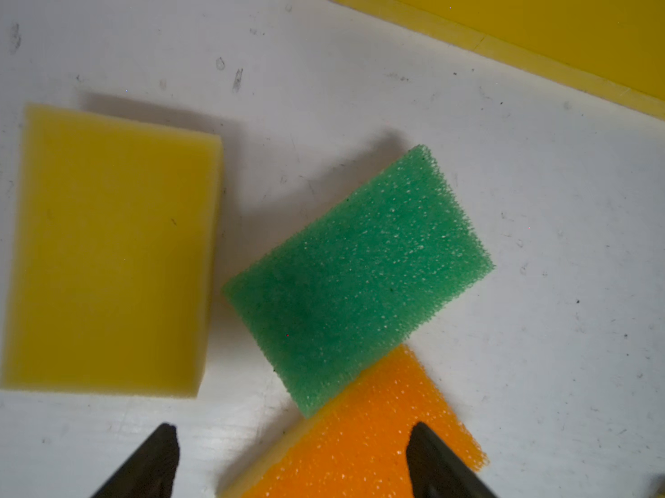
If the image were mirrored left to right before planning, on which side, right or left, would the yellow block at (119, 197) appear?
Right

If the photo were rotated 180 degrees, which side of the green sponge at (335, 297) would the yellow block at (119, 197) be on, left or right?
Right

Suppose the picture is drawn on a screen starting at its bottom row. Which shows up first, the green sponge at (335, 297) or the yellow block at (119, 197)?
The green sponge

